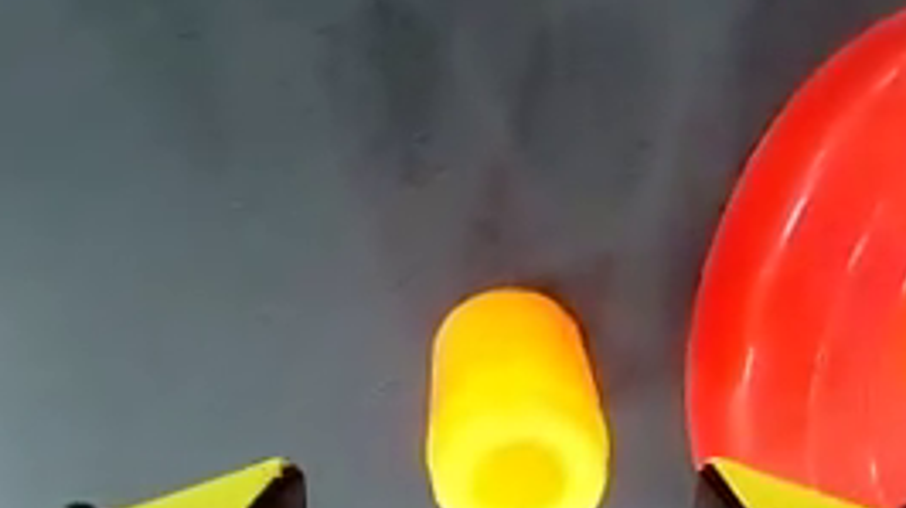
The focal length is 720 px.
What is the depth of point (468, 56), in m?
0.142
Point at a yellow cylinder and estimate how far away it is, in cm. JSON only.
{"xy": [512, 427], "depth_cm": 9.7}
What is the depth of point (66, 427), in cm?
15.2
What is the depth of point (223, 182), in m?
0.144
